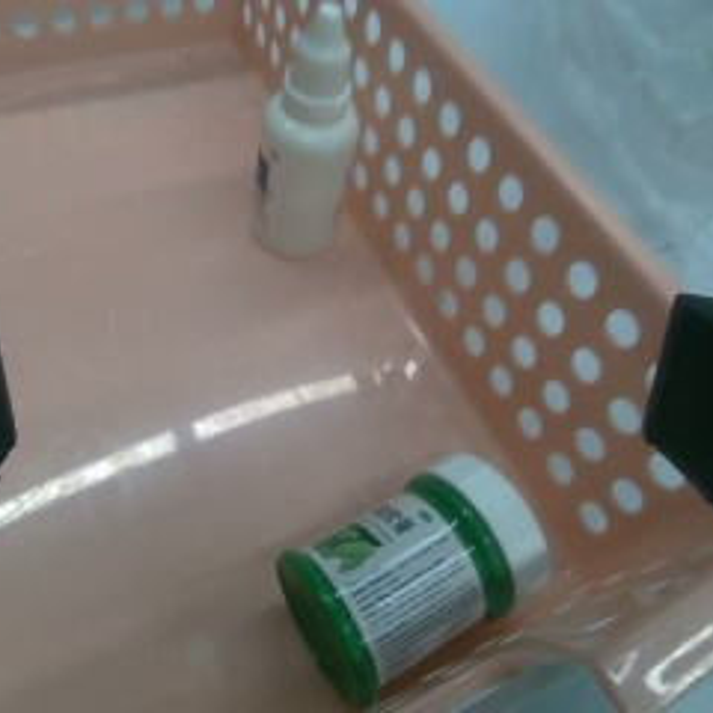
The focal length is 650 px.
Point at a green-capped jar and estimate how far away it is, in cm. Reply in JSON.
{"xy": [411, 571], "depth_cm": 14.2}
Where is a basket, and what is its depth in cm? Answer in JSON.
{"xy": [545, 280], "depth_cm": 16.3}
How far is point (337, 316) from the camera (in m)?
0.221
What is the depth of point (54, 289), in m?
0.215
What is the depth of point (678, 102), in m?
0.307
